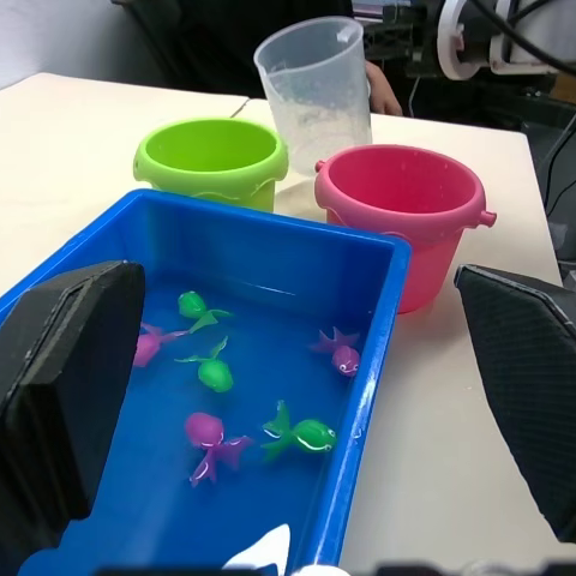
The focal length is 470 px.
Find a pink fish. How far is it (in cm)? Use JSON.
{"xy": [345, 354], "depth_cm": 29.1}
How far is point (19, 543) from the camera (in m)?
0.063
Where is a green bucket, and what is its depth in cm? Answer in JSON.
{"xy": [227, 161], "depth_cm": 41.5}
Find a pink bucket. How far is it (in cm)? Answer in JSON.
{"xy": [414, 195], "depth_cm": 36.6}
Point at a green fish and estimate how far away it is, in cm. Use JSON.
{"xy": [310, 435], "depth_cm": 24.6}
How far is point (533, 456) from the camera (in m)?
0.075
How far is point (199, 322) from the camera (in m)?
0.322
